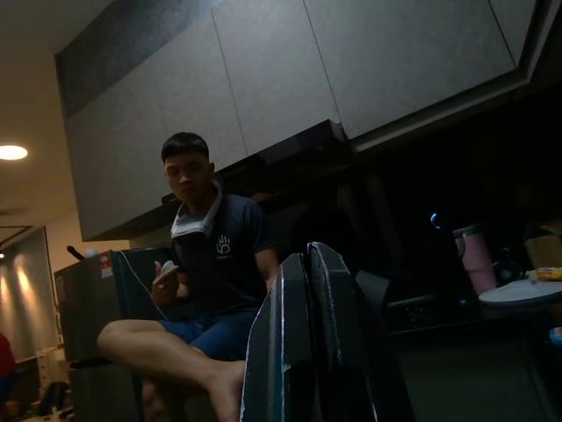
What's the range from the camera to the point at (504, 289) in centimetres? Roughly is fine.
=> The depth of the point at (504, 289) is 99 centimetres.
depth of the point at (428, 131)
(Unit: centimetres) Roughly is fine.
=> The camera's distance to the point at (428, 131) comes out to 118 centimetres.
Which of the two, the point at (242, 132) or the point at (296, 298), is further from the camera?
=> For the point at (242, 132) versus the point at (296, 298), the deeper object is the point at (242, 132).
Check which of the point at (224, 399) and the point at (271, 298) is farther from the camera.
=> Checking the point at (224, 399) against the point at (271, 298), the farther from the camera turns out to be the point at (224, 399).
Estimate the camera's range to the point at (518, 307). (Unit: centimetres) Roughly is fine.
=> The camera's distance to the point at (518, 307) comes out to 89 centimetres.
